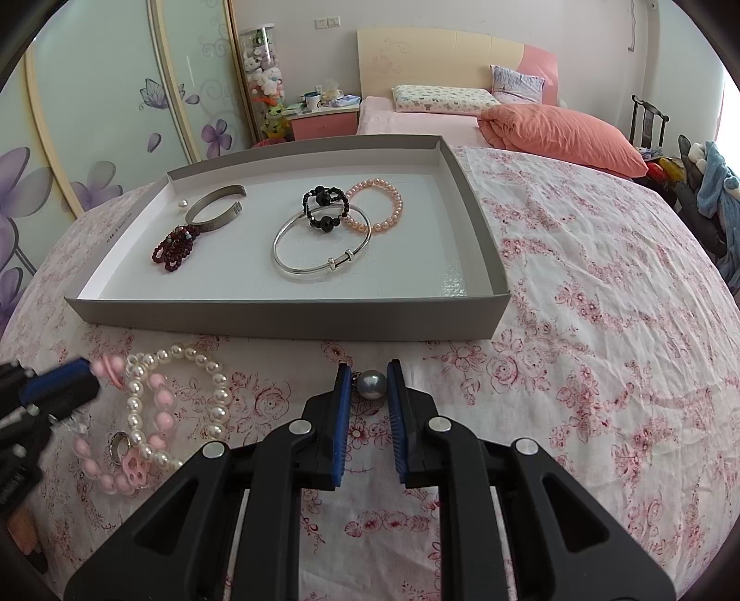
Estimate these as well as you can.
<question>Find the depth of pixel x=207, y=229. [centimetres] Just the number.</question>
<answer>21.1</answer>
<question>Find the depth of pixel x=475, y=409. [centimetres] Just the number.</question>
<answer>11.3</answer>
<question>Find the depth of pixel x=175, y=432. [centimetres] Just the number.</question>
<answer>10.9</answer>
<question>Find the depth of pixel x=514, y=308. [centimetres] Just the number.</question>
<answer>14.5</answer>
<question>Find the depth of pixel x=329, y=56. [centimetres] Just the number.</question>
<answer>142.4</answer>
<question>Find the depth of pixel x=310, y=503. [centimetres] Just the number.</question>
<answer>9.2</answer>
